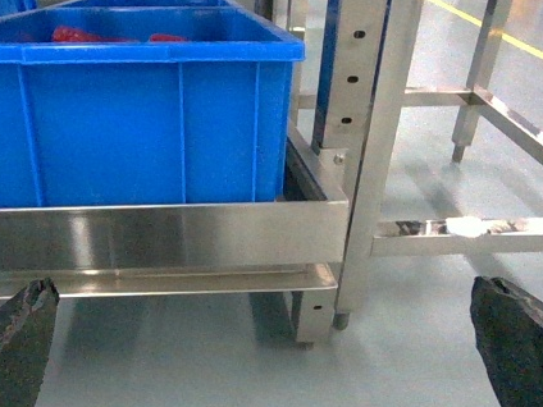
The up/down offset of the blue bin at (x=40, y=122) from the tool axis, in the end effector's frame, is 11.2 cm down.
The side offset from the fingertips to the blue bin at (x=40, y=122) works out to 17.0 cm to the left.
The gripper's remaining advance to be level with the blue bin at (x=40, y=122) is 34.7 cm.
